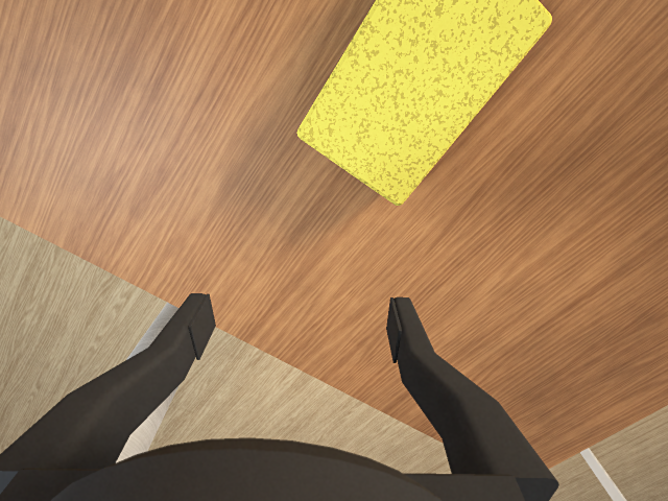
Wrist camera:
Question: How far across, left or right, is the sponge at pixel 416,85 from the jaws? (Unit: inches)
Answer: Right 2.0 in

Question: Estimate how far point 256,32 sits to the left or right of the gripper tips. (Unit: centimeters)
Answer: Left 3.0 cm

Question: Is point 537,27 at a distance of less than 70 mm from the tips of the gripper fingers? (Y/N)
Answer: N

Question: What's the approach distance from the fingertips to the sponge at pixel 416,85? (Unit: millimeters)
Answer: 88 mm

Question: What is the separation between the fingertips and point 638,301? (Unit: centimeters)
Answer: 30.3 cm

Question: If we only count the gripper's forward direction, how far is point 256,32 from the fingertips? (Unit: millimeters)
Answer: 119 mm

